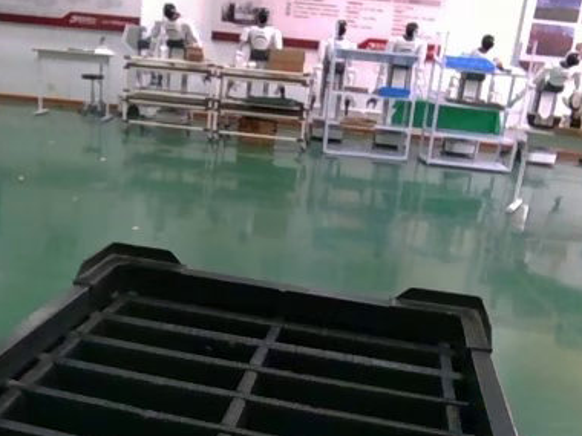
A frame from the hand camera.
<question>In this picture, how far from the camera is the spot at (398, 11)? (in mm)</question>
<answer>6166</answer>
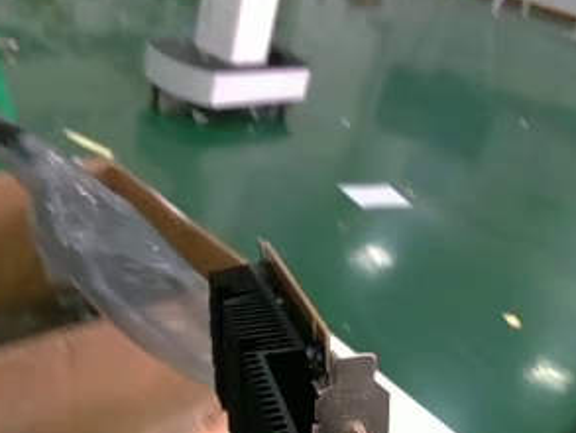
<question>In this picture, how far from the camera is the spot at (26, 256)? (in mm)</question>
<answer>737</answer>
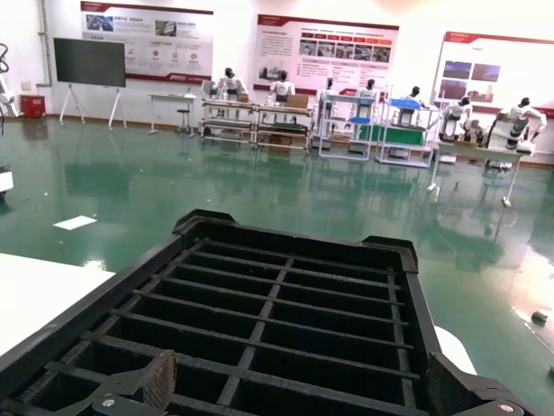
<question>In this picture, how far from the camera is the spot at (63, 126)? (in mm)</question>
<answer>6513</answer>
